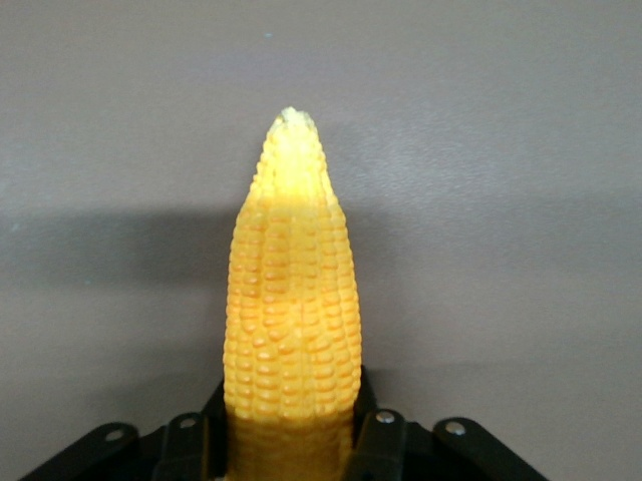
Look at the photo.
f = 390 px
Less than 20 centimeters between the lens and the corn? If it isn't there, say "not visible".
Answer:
yes
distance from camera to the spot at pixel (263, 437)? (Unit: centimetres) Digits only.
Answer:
12
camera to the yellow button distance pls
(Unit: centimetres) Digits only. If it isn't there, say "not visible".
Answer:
not visible
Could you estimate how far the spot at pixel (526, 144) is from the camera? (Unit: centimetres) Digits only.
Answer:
14
